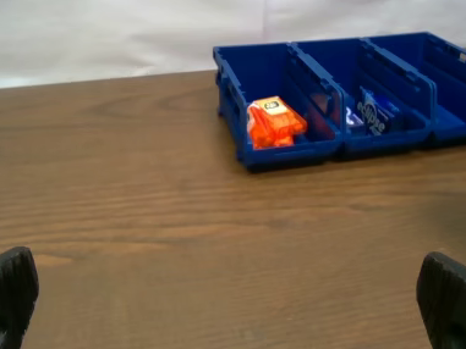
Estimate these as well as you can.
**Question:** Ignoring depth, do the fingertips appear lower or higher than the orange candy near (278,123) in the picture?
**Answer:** lower

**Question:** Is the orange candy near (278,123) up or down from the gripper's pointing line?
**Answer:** down

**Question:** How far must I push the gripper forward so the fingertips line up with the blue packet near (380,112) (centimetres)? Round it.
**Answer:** 34

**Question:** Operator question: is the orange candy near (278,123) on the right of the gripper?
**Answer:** yes

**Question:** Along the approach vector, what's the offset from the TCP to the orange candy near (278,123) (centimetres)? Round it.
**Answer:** 30

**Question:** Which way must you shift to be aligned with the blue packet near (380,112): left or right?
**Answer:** right

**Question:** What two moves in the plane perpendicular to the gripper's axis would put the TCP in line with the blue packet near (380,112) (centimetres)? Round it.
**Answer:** 16 right / 10 down

